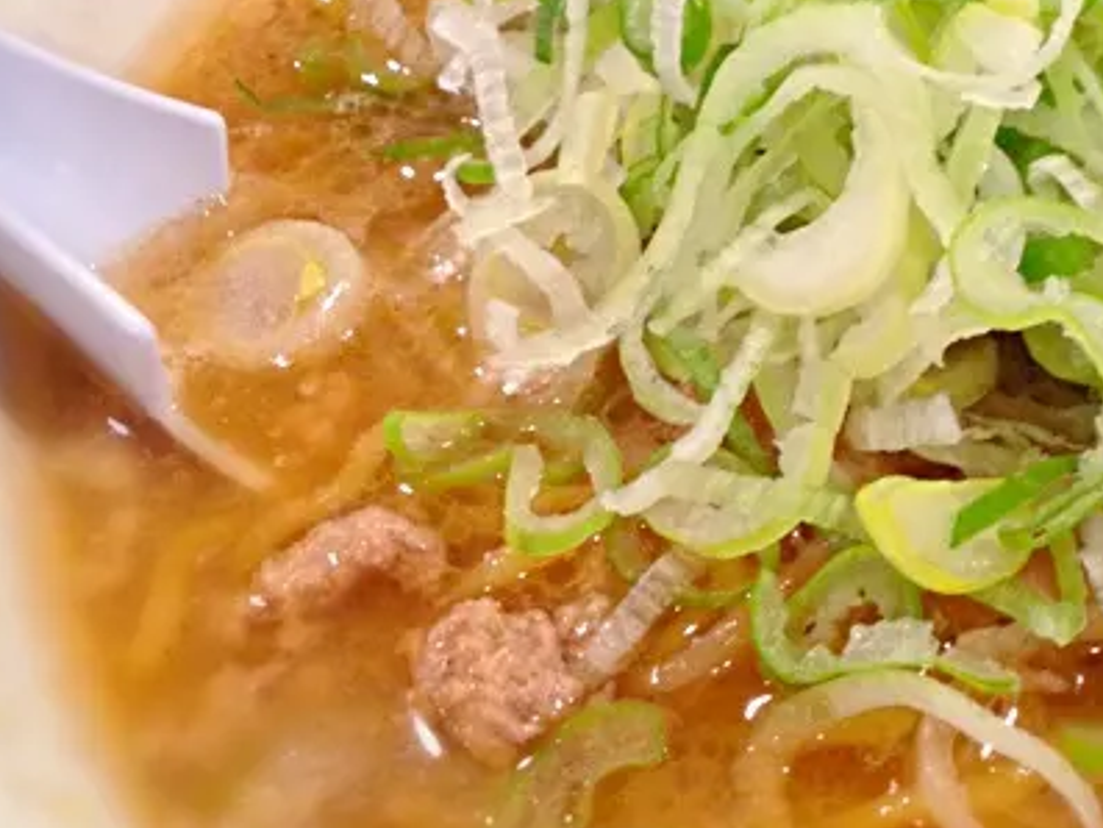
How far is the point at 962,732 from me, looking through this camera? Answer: approximately 0.373 m
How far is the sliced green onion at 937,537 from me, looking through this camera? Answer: approximately 0.376 m
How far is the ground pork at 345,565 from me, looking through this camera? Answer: approximately 0.386 m
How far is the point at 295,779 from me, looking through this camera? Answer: approximately 0.368 m
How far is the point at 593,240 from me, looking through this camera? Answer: approximately 0.399 m
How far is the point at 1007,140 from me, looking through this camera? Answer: approximately 0.388 m
